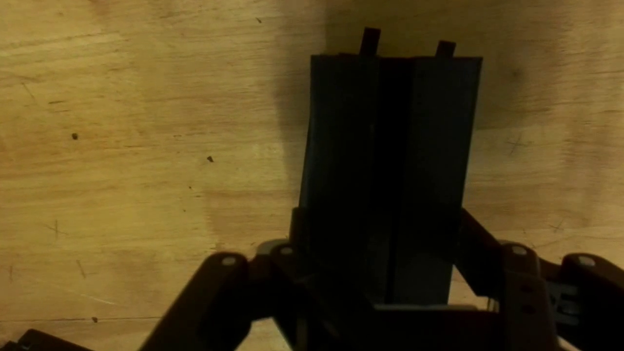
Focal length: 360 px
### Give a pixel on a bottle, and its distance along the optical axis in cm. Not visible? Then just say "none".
none

### How far are the point at 584,154 and the point at 115,170 from each other (cm)?
Approximately 31.4 cm

### Depth of the table at pixel 146,170 from the viewer (cm)? Not visible? Then just say "none".
Approximately 25.1 cm

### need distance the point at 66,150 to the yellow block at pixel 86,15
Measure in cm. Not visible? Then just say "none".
none

